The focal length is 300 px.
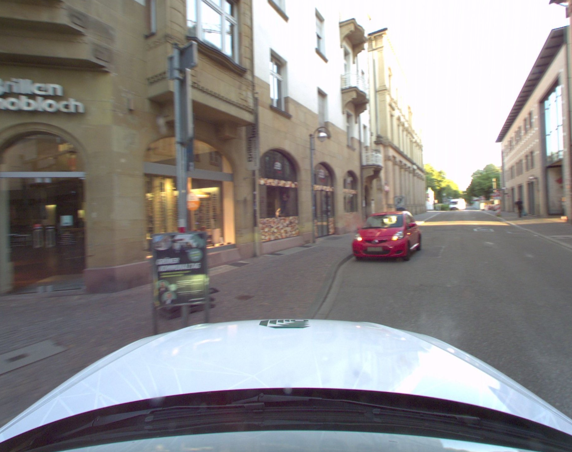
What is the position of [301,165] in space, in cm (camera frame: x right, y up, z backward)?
(64, 249, -1244)

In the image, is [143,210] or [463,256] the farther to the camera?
[463,256]

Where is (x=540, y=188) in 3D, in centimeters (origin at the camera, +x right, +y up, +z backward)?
(2160, 319, -2576)

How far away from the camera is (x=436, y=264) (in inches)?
312

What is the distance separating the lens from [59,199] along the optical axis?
19713mm

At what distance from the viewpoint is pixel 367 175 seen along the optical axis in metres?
20.0

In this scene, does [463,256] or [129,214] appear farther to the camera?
[463,256]

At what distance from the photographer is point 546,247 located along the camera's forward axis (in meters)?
10.5

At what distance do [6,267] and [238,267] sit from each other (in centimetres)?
478

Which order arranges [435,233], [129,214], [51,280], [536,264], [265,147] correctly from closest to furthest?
1. [129,214]
2. [51,280]
3. [536,264]
4. [265,147]
5. [435,233]

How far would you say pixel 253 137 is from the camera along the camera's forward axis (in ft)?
29.5

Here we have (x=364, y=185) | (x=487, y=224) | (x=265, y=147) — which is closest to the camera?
(x=265, y=147)

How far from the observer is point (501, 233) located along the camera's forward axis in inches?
622

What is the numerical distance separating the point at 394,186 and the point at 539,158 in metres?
11.8

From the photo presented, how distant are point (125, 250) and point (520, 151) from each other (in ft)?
136

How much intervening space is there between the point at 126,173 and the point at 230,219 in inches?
152

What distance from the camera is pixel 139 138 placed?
6111 mm

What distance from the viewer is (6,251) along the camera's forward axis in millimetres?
5748

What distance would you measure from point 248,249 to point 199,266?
17.9ft

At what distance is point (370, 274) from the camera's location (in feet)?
23.3

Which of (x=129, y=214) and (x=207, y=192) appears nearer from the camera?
(x=129, y=214)

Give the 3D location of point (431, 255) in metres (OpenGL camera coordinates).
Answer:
(4.47, -0.88, -9.41)

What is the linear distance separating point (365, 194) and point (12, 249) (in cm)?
1981
